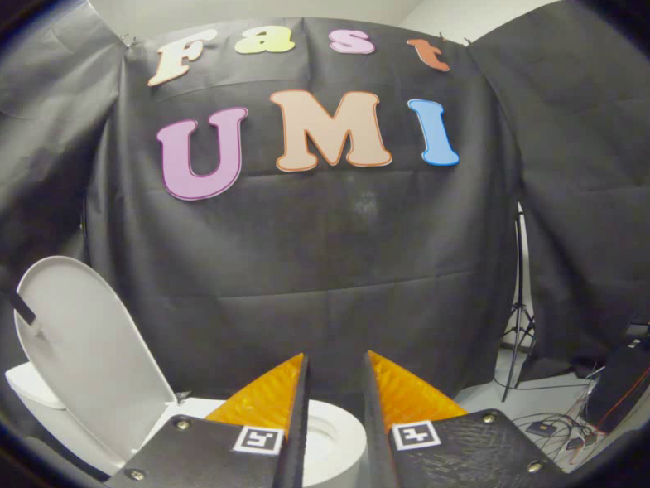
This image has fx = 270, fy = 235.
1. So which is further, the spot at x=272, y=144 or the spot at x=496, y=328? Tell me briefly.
The spot at x=496, y=328 is deeper.
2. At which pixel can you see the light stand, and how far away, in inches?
x=520, y=308, 34.8 inches
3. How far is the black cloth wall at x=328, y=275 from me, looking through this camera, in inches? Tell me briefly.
That's 30.4 inches.
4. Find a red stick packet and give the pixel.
I can't tell, because I don't see any red stick packet.
